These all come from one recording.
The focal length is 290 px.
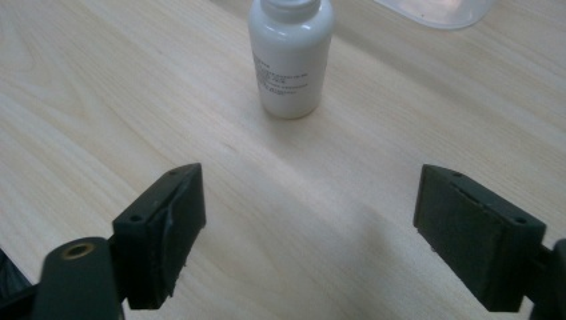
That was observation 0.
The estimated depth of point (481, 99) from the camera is 14.2 cm.
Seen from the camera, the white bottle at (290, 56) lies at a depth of 10.2 cm.
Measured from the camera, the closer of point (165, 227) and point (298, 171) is point (165, 227).
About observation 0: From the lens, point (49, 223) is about 12.6 cm away.
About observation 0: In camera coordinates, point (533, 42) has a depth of 15.4 cm.
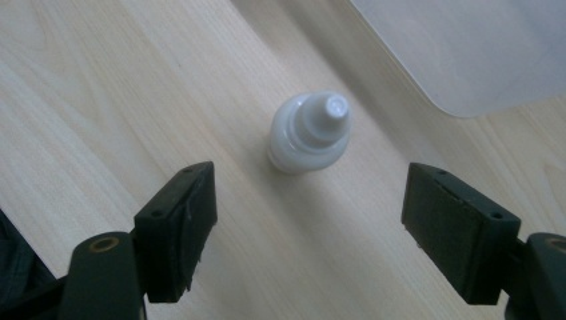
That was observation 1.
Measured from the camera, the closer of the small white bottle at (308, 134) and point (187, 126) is the small white bottle at (308, 134).
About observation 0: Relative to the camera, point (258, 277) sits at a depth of 11.6 cm.
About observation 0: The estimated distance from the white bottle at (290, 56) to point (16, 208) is 13.8 cm.
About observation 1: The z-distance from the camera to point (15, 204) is 14.5 cm.
